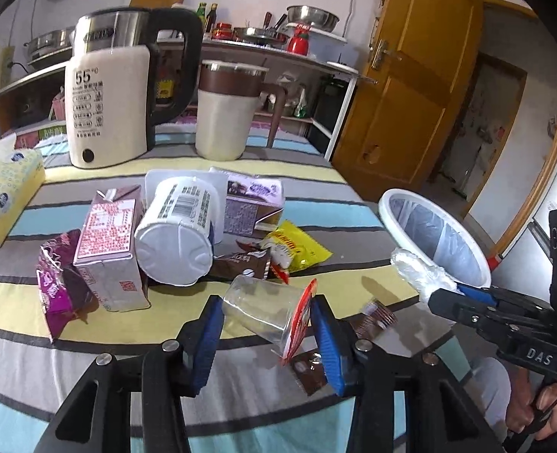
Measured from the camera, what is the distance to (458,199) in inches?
100.05

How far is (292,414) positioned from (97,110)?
349 mm

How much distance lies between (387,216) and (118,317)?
0.322 meters

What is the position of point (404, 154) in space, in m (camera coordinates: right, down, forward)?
(0.802, -0.466, 1.284)

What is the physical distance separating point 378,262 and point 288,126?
1.231 m

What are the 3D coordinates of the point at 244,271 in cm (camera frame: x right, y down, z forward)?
(-2.2, 2.9, 15.0)

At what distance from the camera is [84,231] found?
10.1 cm

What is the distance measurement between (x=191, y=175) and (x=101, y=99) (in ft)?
0.629

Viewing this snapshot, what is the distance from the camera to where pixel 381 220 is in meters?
0.314

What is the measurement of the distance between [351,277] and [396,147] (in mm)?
1349

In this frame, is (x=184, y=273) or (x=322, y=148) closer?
(x=184, y=273)

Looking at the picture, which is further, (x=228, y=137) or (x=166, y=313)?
(x=228, y=137)

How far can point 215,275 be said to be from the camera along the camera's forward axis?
0.510 ft

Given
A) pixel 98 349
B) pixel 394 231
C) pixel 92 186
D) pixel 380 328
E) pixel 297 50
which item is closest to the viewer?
pixel 98 349

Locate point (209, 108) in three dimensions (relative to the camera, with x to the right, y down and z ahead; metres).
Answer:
(-0.084, -0.149, 0.259)

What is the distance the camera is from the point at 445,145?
226.3cm

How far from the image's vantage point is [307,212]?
0.853 feet

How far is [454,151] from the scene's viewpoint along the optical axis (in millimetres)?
2399

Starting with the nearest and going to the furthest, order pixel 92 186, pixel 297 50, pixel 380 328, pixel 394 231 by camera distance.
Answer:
1. pixel 380 328
2. pixel 92 186
3. pixel 394 231
4. pixel 297 50

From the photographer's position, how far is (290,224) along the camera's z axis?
20.8 cm

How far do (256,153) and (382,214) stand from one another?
0.212 metres

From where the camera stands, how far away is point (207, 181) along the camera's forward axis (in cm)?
16.1

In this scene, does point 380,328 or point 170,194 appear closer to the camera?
point 170,194
